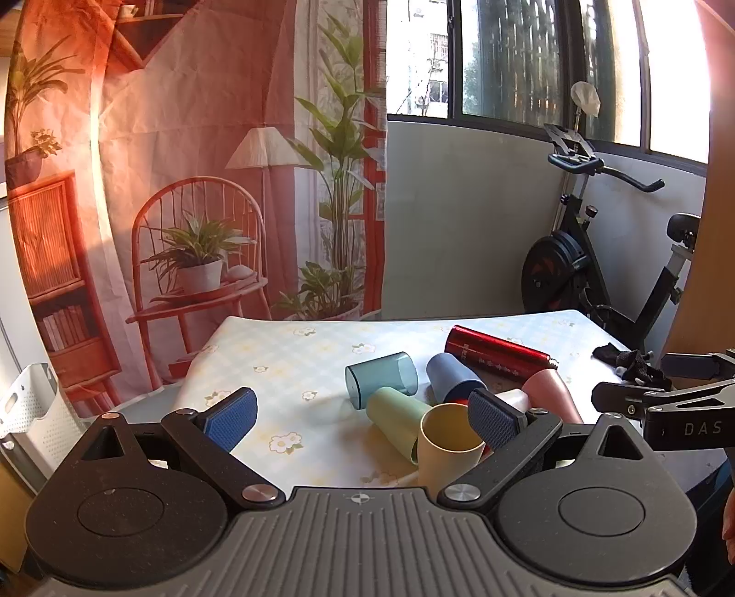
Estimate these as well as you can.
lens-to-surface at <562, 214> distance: 1.52 m
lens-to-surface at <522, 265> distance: 1.74 m
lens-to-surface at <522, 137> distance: 1.45 m
